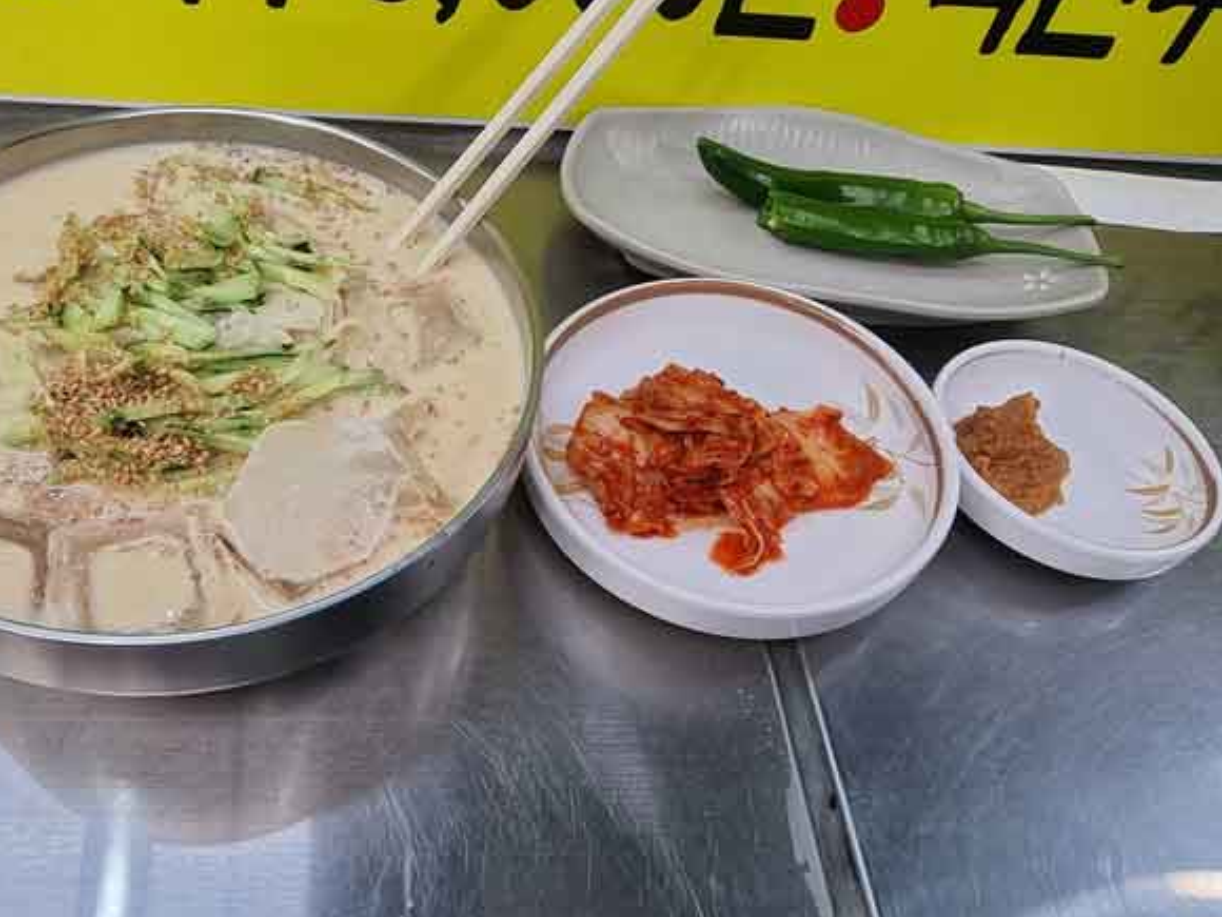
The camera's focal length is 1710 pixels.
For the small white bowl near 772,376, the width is 14 centimeters.
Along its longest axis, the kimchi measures 10 centimeters.
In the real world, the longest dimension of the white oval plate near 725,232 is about 19 centimeters.
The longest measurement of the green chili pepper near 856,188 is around 14 centimeters.
